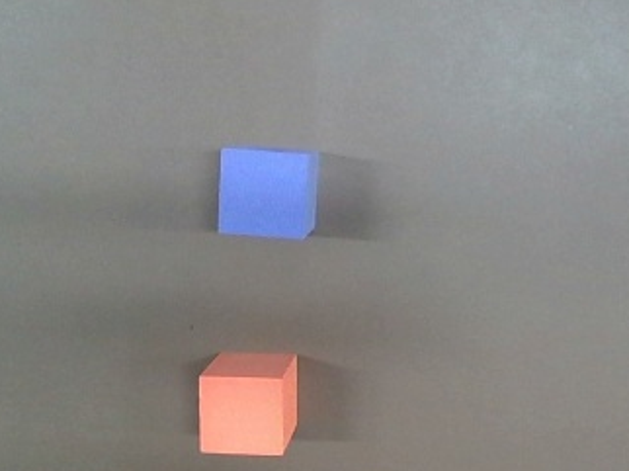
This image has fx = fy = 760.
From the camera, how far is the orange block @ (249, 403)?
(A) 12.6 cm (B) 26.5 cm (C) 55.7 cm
C
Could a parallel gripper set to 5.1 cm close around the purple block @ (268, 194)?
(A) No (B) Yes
A
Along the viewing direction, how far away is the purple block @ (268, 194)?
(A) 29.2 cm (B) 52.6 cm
B
